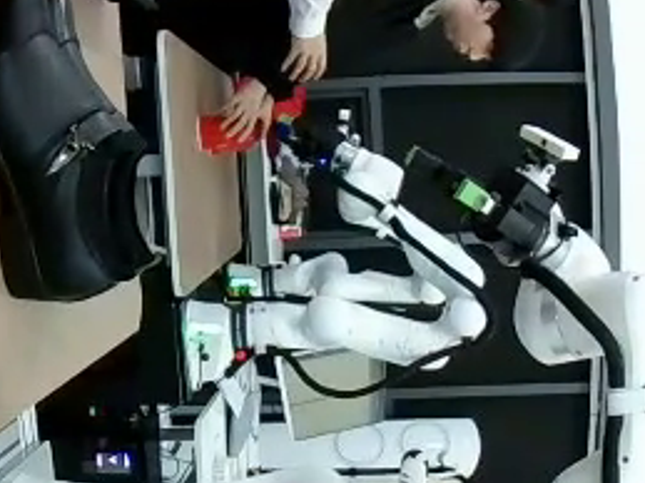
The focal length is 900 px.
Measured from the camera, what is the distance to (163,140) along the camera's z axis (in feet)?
6.328

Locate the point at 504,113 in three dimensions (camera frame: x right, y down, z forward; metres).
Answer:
(1.040, -0.743, 5.078)

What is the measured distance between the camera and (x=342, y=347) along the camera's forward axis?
2.084 metres

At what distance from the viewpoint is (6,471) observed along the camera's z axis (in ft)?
3.126

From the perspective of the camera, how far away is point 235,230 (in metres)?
2.927

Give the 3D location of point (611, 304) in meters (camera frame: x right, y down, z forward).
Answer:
(0.329, 0.064, 0.992)

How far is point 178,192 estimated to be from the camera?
6.466 feet

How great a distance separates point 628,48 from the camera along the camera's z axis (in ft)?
15.854

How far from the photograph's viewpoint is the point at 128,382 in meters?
1.986

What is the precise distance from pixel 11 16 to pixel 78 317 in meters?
0.327

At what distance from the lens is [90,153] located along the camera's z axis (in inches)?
26.04

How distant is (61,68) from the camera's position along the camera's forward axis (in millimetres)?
671

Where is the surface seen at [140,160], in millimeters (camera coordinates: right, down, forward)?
(-149, -69, 738)
